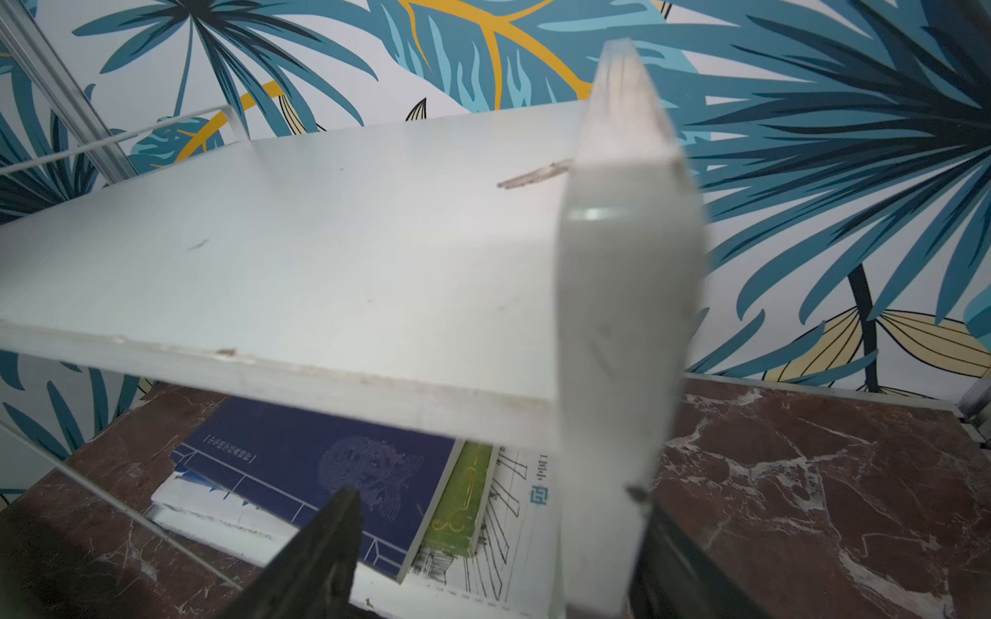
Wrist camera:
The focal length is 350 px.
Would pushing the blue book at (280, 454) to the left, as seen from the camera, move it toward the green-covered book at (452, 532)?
no
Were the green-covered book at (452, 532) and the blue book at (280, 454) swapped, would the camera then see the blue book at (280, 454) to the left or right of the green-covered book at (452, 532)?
right
